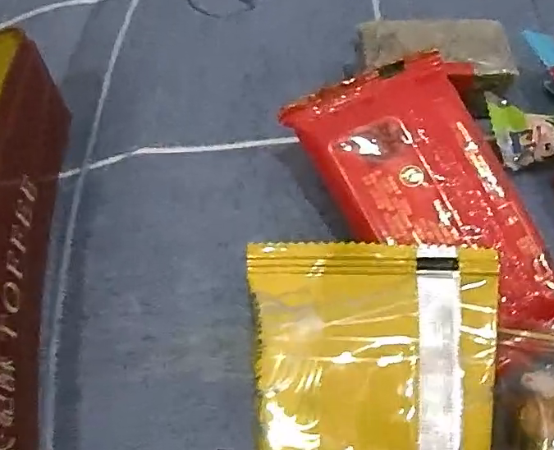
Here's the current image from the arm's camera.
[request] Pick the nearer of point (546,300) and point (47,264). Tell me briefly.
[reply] For point (546,300) versus point (47,264), closer to the camera is point (546,300).
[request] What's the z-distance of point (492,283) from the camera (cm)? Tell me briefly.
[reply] Along the camera's viewing axis, point (492,283) is 13.5 centimeters out.
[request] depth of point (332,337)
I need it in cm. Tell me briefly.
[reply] The range from the camera to point (332,337) is 13.2 centimeters.
